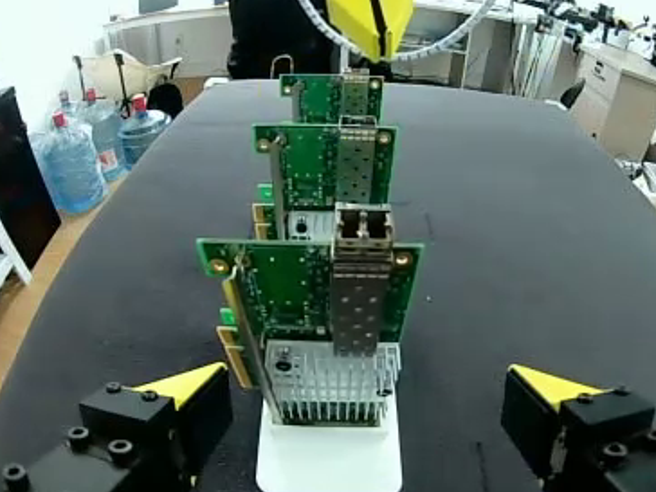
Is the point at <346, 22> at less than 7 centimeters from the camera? No.
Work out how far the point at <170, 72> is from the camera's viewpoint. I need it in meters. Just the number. 1.898
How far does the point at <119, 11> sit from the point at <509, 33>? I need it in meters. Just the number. 2.995
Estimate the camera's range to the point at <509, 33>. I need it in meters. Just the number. 2.299
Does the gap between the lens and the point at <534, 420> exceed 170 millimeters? No.
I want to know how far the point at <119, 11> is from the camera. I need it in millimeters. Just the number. 2176
